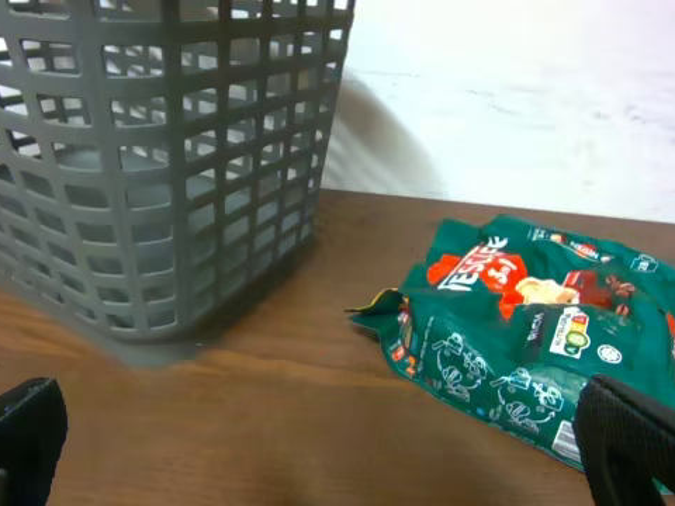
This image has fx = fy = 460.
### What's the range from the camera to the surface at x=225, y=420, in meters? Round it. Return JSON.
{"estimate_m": 0.29}

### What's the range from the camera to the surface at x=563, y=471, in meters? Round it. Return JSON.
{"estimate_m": 0.28}

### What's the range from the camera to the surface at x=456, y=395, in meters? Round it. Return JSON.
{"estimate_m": 0.31}

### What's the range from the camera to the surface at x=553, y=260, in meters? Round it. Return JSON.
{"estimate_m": 0.38}

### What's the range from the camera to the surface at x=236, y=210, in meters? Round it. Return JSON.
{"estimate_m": 0.29}

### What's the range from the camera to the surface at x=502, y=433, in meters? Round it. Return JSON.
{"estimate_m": 0.30}

